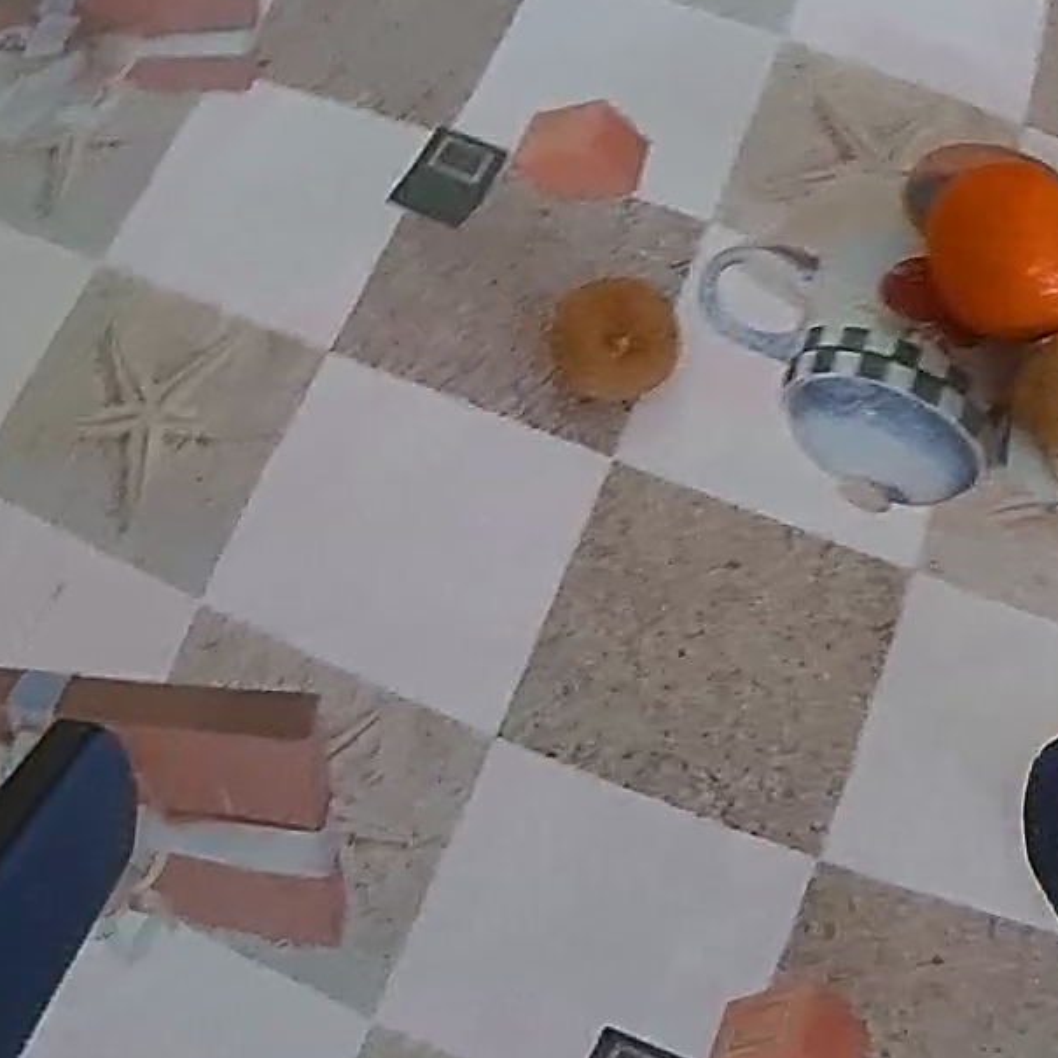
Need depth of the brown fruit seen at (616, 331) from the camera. About 21.2 cm from the camera.
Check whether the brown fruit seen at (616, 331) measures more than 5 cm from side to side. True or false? False
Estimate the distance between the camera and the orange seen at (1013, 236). I'd say 20.8 cm.
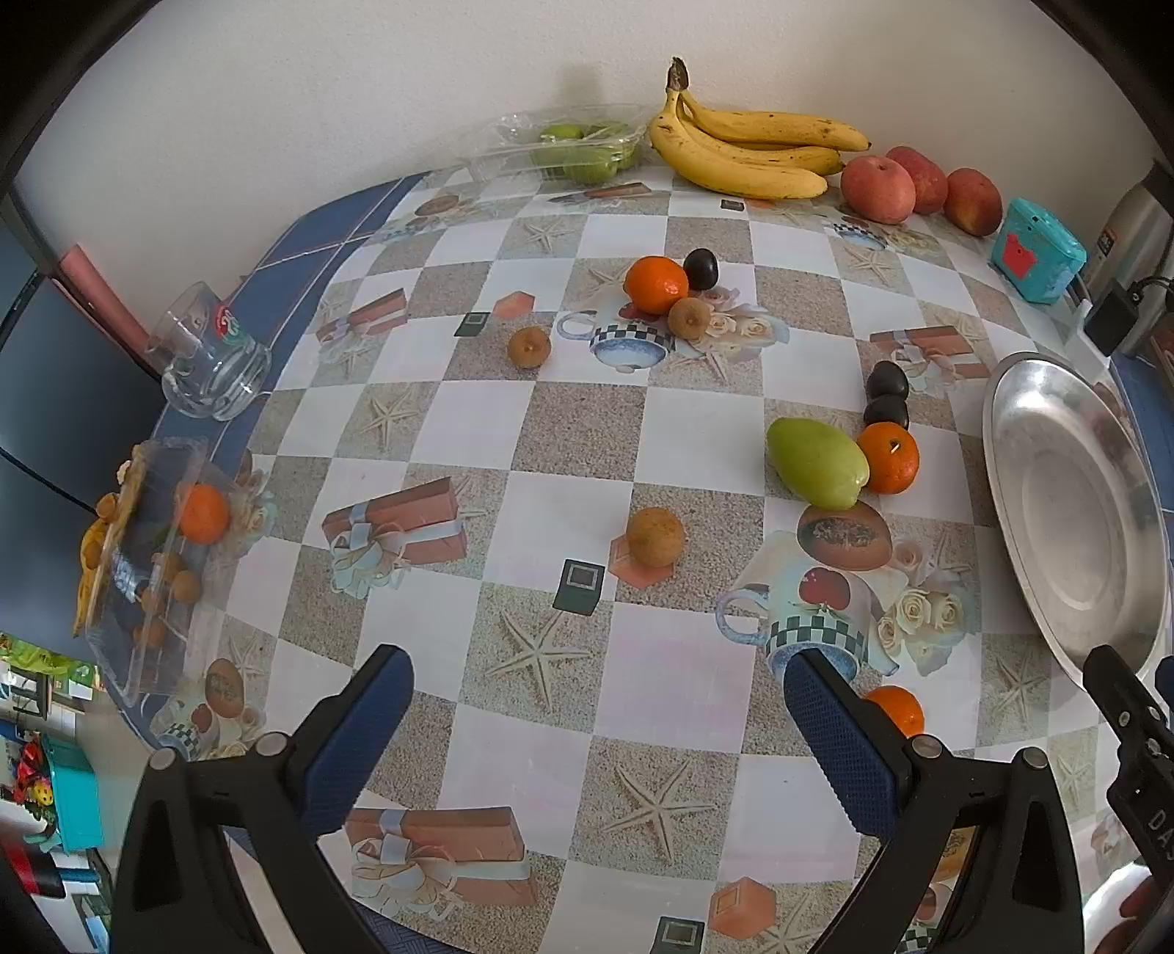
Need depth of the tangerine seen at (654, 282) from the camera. About 24.5 cm from the camera.
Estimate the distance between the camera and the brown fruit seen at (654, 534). I'd say 19.3 cm.
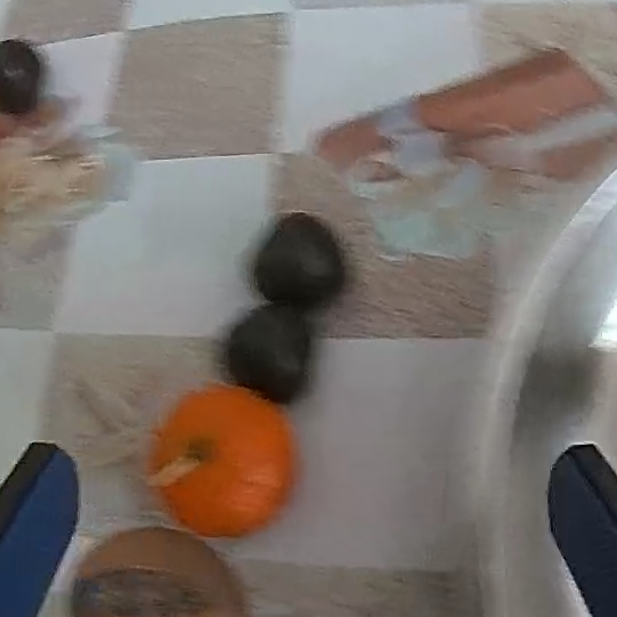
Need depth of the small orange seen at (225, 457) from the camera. About 15.5 cm from the camera.
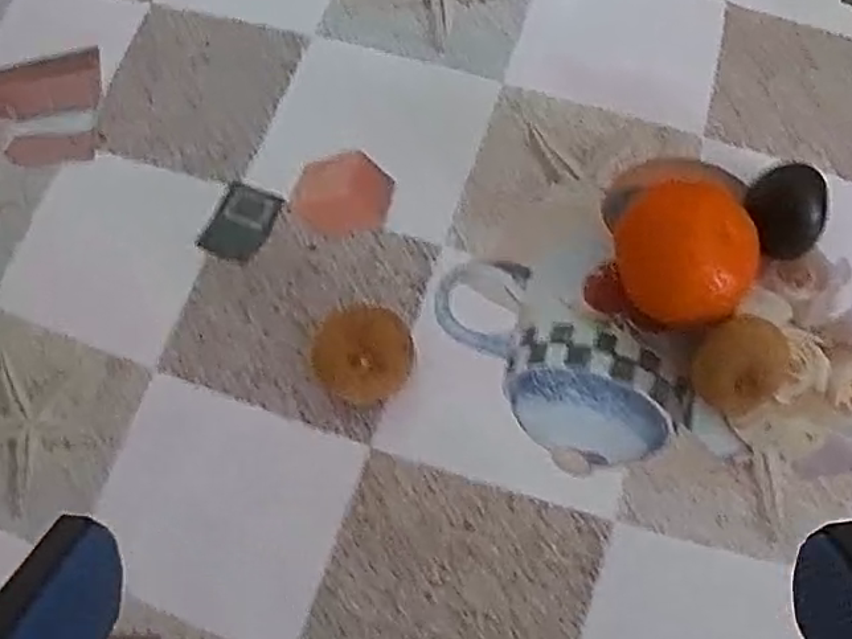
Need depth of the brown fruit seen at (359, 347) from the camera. About 20.1 cm from the camera.
